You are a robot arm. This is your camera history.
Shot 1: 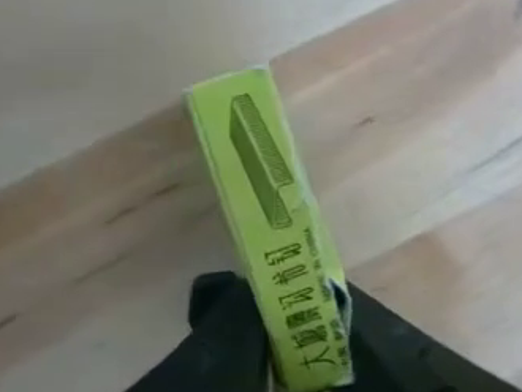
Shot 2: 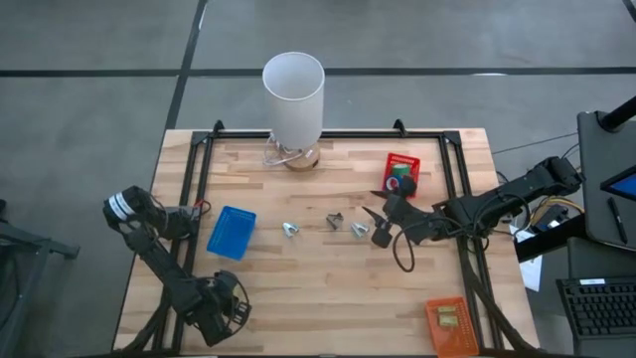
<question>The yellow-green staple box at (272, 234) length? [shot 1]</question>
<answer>5.0 centimetres</answer>
